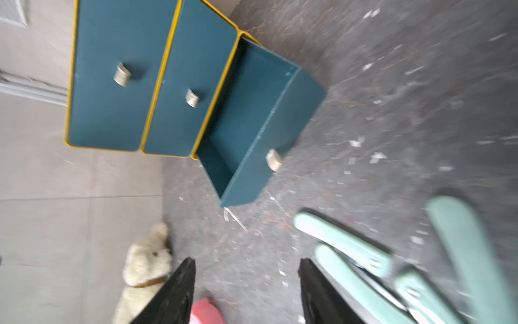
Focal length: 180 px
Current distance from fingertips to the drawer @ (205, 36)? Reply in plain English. roughly 224 mm
